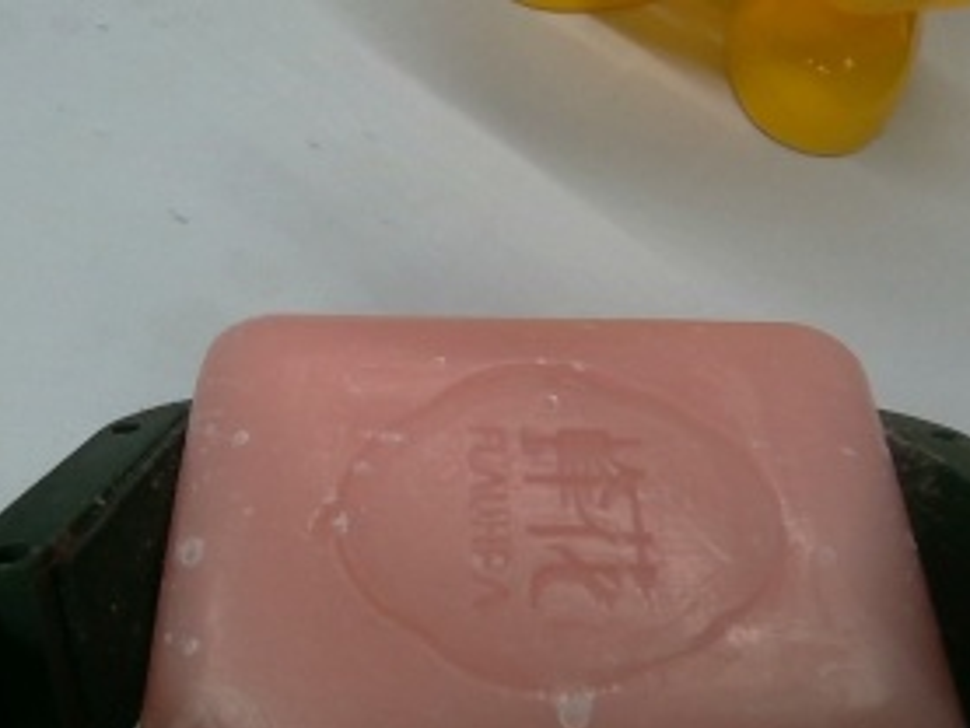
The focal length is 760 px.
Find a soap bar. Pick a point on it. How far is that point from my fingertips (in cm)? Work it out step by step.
Where the fingertips would meet: at (517, 463), depth ≈ 11.2 cm
Soap bar: at (544, 596), depth ≈ 7.0 cm
Forward = object depth − fingertip depth = 7.0 − 11.2 = -4.2 cm
Right of the fingertips ≈ -0.1 cm
Down from the fingertips ≈ 1.0 cm
Distance = √(forward² + right² + down²) = √((-4.2)² + (-0.1)² + 1.0²) = 4.3 cm
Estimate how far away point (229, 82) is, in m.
0.14
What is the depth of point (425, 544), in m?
0.07
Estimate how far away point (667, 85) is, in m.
0.15
